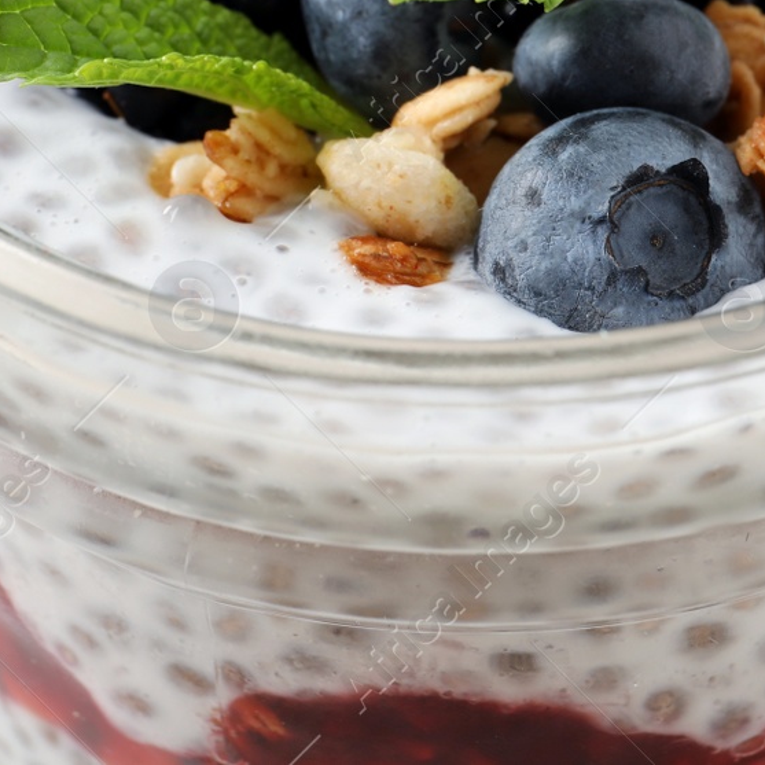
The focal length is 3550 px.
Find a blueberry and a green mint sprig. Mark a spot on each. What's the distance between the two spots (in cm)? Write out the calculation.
Blueberry: pixel (620, 223), depth ≈ 19.2 cm
Green mint sprig: pixel (136, 39), depth ≈ 20.6 cm
Gap across the image ≈ 2.9 cm
Depth gap = 20.6 - 19.2 = 1.4 cm
Straight-line distance = sqrt(gap across the image^2 + depth gap^2) = sqrt(2.9^2 + 1.4^2) = 3.2 cm
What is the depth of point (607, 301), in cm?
19.4
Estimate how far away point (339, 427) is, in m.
0.189
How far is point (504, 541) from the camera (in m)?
0.191
